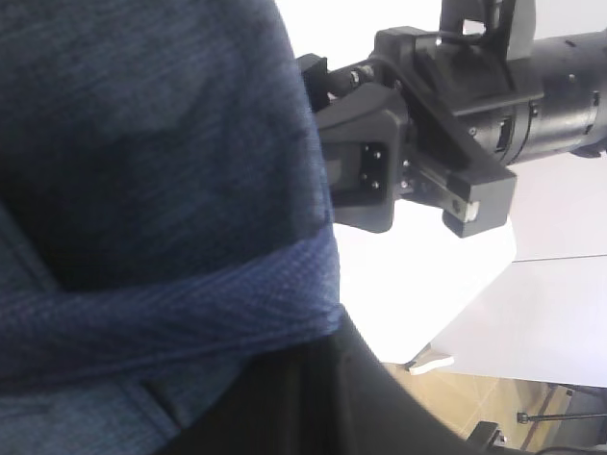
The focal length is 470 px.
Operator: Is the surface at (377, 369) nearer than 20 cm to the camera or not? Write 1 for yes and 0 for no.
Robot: 1
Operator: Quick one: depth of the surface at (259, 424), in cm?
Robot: 7.0 cm
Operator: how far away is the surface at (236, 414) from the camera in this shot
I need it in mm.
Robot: 73 mm
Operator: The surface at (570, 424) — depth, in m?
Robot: 2.604 m
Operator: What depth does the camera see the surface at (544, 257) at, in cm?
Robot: 117.9 cm
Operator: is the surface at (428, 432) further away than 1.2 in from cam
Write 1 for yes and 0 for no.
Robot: 1
